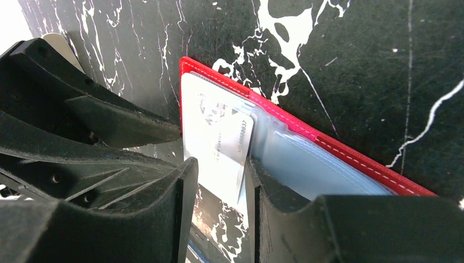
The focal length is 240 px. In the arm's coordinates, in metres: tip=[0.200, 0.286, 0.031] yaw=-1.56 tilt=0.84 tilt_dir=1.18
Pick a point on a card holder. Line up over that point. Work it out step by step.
Card holder: at (314, 164)
Spot straight below the gripper: (231, 154)
Offset right in the image ≈ 0.055 m
Offset up in the image ≈ 0.024 m (as if seen from straight overhead; perspective puts the point's pixel below the landing spot)
Image right, in the arm's axes = (cos(yaw), sin(yaw)) = (cos(-1.56), sin(-1.56)) = (0.011, -1.000)
Image up, in the arm's axes = (-sin(yaw), cos(yaw)) = (1.000, 0.011)
Move = offset right * image right + offset up * image up = 0.055 * (0.011, -1.000) + 0.024 * (1.000, 0.011) = (0.025, -0.055) m
Goal = tip + move = (0.200, 0.286) + (0.025, -0.055) = (0.225, 0.231) m
Length of the move = sqrt(0.025^2 + (-0.055)^2) = 0.060 m
Lined up already (within 0.02 m)? 0.060 >= 0.02, so no
